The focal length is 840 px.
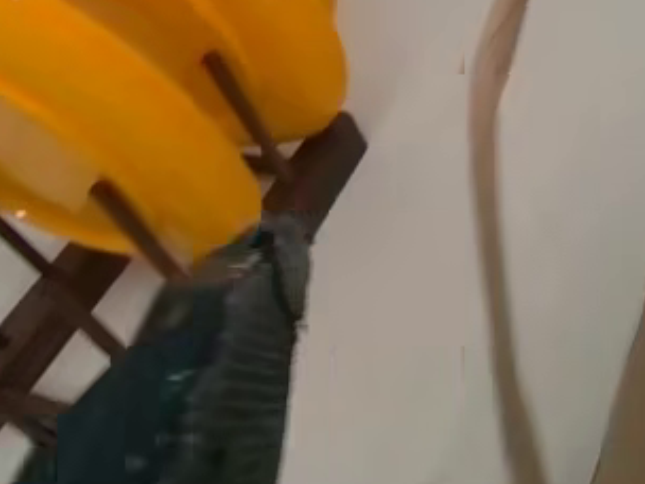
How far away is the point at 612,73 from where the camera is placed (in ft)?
1.22

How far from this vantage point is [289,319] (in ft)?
0.32

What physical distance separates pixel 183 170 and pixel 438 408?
0.12 metres

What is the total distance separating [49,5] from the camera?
0.850 feet

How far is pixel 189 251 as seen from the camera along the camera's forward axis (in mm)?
346

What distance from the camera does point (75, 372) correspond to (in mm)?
391

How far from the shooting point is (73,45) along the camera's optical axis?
0.26 metres

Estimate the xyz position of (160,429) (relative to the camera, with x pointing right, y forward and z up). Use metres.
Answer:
(-0.012, 0.069, -0.014)

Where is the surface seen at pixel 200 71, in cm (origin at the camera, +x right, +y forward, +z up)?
(-4.7, 34.0, 6.8)

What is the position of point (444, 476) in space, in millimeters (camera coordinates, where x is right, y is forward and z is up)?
(42, 287, -80)

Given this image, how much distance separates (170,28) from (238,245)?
9.66 inches

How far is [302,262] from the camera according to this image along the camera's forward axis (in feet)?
0.34

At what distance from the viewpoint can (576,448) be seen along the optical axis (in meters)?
0.27

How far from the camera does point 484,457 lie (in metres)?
0.28
